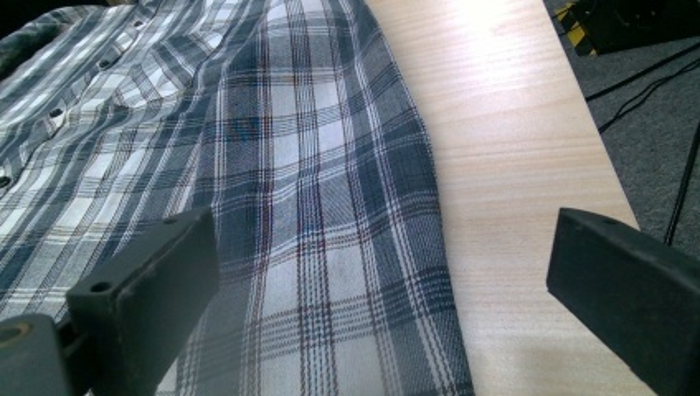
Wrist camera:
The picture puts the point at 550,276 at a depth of 0.10 meters.
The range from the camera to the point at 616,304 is 0.07 meters.
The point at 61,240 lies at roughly 0.23 meters from the camera.
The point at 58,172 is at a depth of 0.28 meters.
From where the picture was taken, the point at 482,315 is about 0.13 meters away.
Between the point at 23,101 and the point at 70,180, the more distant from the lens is the point at 23,101.
